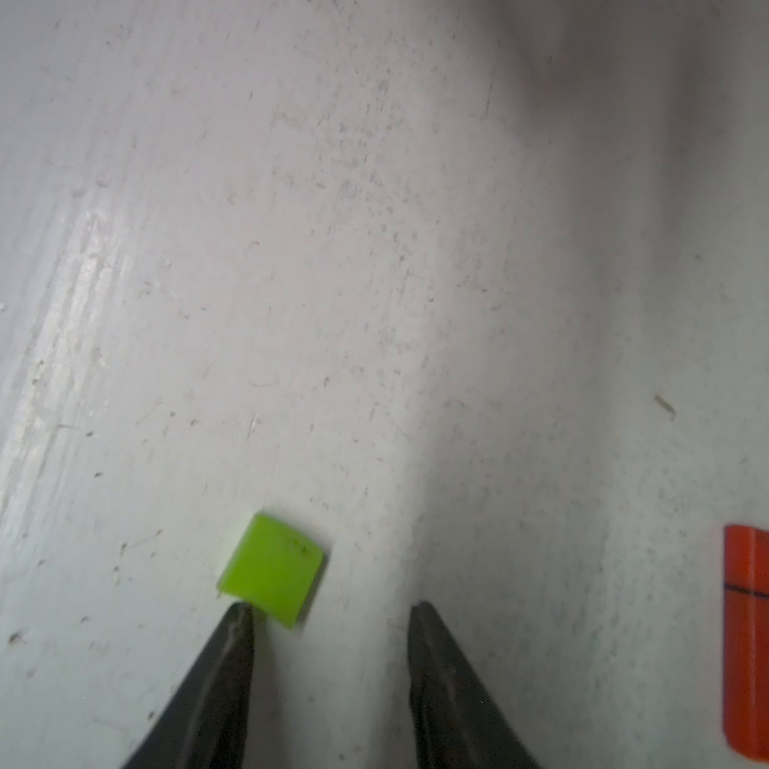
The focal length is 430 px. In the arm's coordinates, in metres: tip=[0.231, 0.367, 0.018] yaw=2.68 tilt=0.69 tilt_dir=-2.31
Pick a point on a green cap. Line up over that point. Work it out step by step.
Green cap: pixel (272, 571)
Going straight down, the gripper lands at: (325, 616)
Gap right in the image ≈ -0.013 m
Gap up in the image ≈ 0.010 m
Image right, in the arm's axes = (cos(yaw), sin(yaw)) = (cos(2.68), sin(2.68)) = (-0.895, 0.445)
Image up, in the arm's axes = (-sin(yaw), cos(yaw)) = (-0.445, -0.895)
Move = gap right × image right + gap up × image up = -0.013 × (-0.895, 0.445) + 0.010 × (-0.445, -0.895) = (0.007, -0.015) m
Target = tip + move = (0.231, 0.367) + (0.007, -0.015) = (0.238, 0.352) m
Length of the move = √(0.007² + (-0.015)²) = 0.017 m
Lined up before the move (within 0.02 m)? 0.017 < 0.02, so yes
